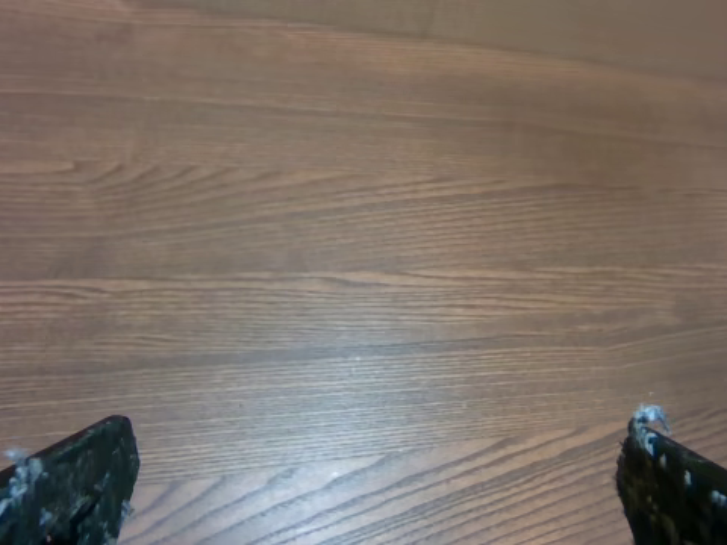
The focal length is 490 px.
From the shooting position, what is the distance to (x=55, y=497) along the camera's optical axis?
75 mm

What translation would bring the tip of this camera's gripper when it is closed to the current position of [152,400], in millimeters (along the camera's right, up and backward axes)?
(-156, -59, -268)

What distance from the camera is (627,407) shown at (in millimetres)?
443

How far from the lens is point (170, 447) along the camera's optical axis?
0.349 meters

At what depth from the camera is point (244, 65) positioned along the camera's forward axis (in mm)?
568

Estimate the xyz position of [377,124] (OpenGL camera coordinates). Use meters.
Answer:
(0.017, 0.170, -0.566)

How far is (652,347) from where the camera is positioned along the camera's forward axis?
48.6 centimetres

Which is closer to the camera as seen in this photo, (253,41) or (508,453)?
(508,453)

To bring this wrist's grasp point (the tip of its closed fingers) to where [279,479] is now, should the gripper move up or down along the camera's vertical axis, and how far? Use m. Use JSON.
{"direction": "down", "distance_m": 0.114}

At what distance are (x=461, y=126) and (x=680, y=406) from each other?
1.267 ft

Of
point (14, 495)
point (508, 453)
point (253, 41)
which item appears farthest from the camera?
point (253, 41)

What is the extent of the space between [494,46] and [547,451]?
1.864 feet

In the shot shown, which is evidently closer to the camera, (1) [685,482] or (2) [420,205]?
(1) [685,482]

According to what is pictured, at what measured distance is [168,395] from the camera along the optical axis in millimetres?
366

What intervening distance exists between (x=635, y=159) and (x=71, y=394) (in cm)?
68.4

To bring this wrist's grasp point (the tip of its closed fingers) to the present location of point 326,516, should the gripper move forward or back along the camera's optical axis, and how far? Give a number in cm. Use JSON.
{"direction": "forward", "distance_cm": 25.1}

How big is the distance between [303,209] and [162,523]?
0.929ft

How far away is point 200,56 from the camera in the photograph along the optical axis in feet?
1.839

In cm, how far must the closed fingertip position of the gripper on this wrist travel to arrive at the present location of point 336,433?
29.7

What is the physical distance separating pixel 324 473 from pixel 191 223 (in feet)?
0.797

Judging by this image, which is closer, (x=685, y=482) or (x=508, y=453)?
(x=685, y=482)

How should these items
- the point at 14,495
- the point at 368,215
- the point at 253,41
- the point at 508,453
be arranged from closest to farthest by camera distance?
1. the point at 14,495
2. the point at 508,453
3. the point at 368,215
4. the point at 253,41

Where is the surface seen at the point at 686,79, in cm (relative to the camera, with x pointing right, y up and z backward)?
(54.1, 32.3, -79.0)

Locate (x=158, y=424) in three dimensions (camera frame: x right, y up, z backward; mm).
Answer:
(-145, -108, -355)

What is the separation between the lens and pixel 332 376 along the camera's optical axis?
0.400m

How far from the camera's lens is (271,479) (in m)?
0.352

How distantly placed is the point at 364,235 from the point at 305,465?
0.218 m
